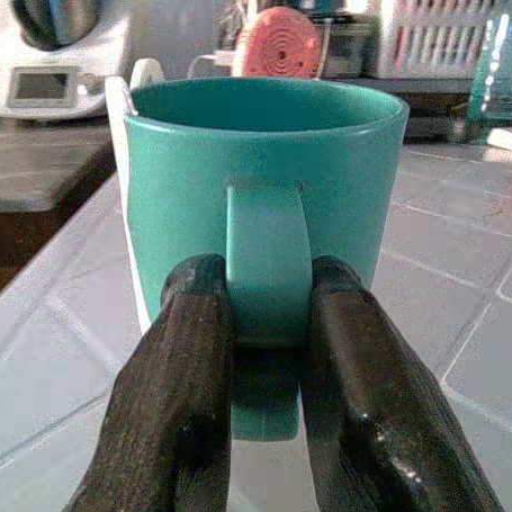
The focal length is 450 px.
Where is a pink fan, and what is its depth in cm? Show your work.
Location: (278, 42)
Endpoints: (237, 40), (321, 42)
Apparent size = sqrt((321 - 237)^2 + (42 - 40)^2) = 84 px
Real size ≈ 12.9 cm
Distance = focal length * real size / apparent size = 450 * 12.9 / 84 = 69.1 cm
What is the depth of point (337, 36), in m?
0.727
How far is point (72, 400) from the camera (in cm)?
19.6
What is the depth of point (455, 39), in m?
0.710
